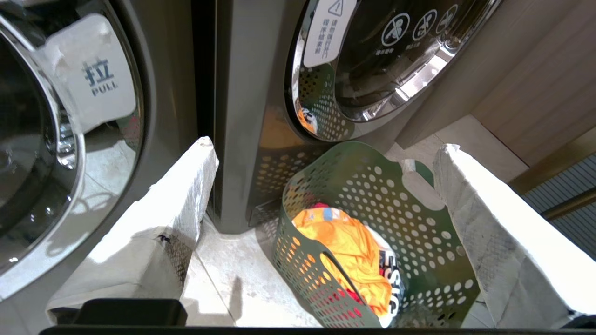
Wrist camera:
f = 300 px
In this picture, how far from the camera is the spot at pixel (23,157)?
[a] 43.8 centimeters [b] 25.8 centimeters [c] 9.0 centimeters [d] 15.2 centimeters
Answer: [b] 25.8 centimeters
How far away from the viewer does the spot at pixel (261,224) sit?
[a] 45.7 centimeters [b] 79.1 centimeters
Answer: [b] 79.1 centimeters
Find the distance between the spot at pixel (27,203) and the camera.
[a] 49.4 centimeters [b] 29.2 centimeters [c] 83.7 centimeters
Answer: [b] 29.2 centimeters
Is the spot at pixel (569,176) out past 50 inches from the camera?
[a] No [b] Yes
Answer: [a] No
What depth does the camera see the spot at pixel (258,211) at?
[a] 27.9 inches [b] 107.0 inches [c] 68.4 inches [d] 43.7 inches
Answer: [a] 27.9 inches
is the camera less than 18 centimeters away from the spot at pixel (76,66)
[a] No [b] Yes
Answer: [a] No
